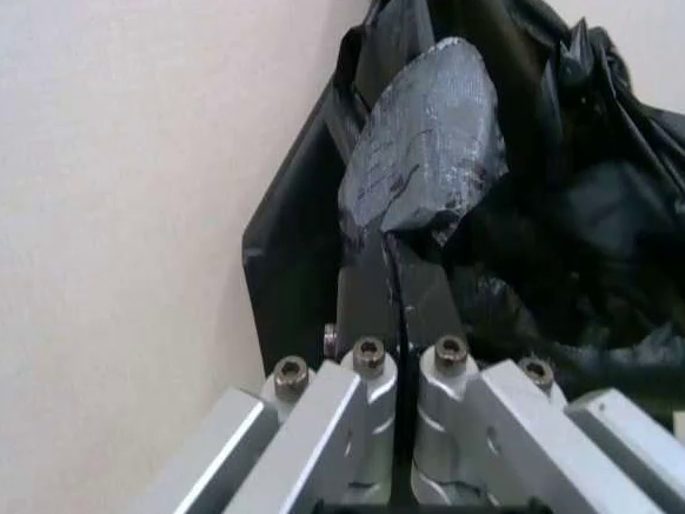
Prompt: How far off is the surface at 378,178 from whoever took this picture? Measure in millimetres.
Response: roughly 144 mm

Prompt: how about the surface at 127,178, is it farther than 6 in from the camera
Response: yes

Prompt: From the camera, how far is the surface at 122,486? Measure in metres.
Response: roughly 0.284 m

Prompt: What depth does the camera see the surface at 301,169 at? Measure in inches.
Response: roughly 9.5 in

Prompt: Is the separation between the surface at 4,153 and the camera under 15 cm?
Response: no

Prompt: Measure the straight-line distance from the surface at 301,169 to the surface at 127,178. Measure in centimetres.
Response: roughly 10.9 cm

